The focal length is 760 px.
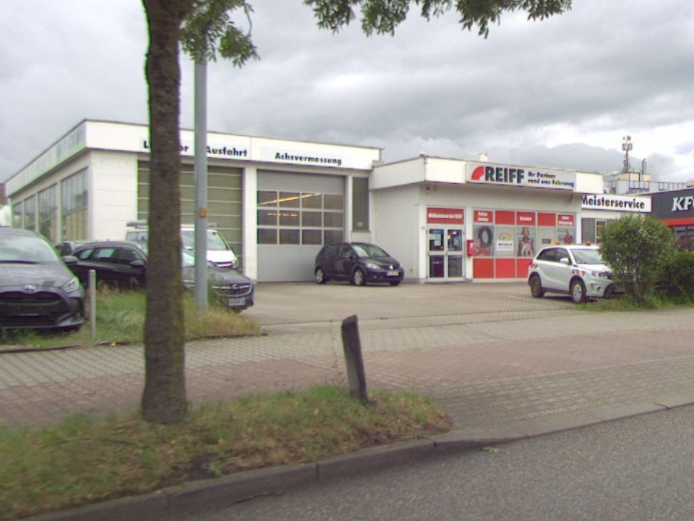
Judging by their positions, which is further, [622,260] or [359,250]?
[359,250]

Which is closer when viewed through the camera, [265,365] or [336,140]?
[265,365]

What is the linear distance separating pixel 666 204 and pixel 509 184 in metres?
31.5

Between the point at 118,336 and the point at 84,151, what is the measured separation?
58.3 ft

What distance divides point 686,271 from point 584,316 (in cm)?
574

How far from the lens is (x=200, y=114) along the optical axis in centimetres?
1238

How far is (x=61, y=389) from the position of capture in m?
7.78

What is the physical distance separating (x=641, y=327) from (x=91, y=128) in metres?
19.3

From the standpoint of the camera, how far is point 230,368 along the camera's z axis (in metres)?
8.92

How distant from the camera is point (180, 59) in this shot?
5317 mm

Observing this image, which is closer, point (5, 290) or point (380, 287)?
point (5, 290)

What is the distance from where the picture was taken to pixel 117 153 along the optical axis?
87.4 ft

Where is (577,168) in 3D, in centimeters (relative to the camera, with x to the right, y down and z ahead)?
(994, -384, 3175)

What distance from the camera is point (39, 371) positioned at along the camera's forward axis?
8775mm

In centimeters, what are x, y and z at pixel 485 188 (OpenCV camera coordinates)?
(573, -282, 3059)

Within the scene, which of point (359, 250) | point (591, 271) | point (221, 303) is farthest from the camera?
point (359, 250)

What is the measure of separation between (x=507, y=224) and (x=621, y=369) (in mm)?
22761

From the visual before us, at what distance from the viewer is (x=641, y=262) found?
722 inches

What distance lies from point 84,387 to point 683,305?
15620 mm

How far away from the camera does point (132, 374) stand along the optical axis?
8606mm

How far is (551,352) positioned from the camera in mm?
10248

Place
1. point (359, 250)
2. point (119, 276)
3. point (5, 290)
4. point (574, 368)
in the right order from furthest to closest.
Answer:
point (359, 250)
point (119, 276)
point (5, 290)
point (574, 368)

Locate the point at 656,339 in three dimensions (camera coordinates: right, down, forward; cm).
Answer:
(498, 122, 1176)
